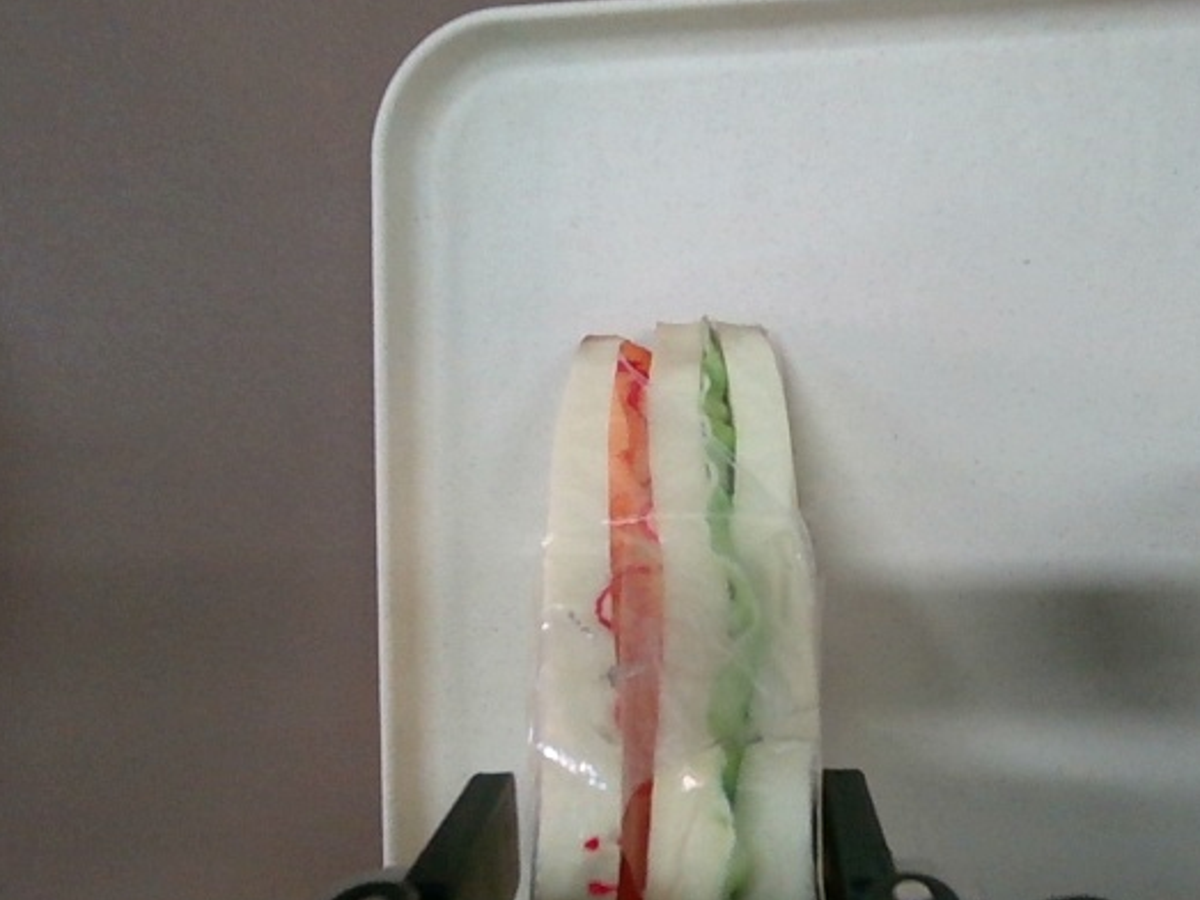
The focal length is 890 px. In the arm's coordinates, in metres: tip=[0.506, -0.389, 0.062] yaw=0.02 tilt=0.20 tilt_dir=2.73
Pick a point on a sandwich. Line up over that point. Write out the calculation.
Sandwich: pixel (675, 678)
Going straight down, the gripper lands at: (659, 769)
Offset right in the picture ~ 0.008 m
Offset up in the picture ~ 0.024 m
Picture right, in the arm's axes = (cos(yaw), sin(yaw)) = (cos(0.02), sin(0.02)) = (1.000, 0.020)
Picture up, in the arm's axes = (-sin(yaw), cos(yaw)) = (-0.020, 1.000)
Move = offset right * picture right + offset up * picture up = 0.008 * (1.000, 0.020) + 0.024 * (-0.020, 1.000) = (0.008, 0.024) m
New position = tip + move = (0.506, -0.389) + (0.008, 0.024) = (0.514, -0.365) m
Distance to move = sqrt(0.008**2 + 0.024**2) = 0.025 m
Lined up before moving (within 0.02 m)? 0.025 >= 0.02, so no
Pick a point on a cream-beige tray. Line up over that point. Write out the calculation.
Cream-beige tray: pixel (1084, 262)
Going straight down, the gripper lands at: (659, 769)
Offset right in the picture ~ 0.085 m
Offset up in the picture ~ 0.097 m
Picture right, in the arm's axes = (cos(yaw), sin(yaw)) = (cos(0.02), sin(0.02)) = (1.000, 0.020)
Picture up, in the arm's axes = (-sin(yaw), cos(yaw)) = (-0.020, 1.000)
Move = offset right * picture right + offset up * picture up = 0.085 * (1.000, 0.020) + 0.097 * (-0.020, 1.000) = (0.083, 0.099) m
New position = tip + move = (0.506, -0.389) + (0.083, 0.099) = (0.589, -0.290) m
Distance to move = sqrt(0.083**2 + 0.099**2) = 0.129 m
Lined up before moving (within 0.02 m)? 0.129 >= 0.02, so no
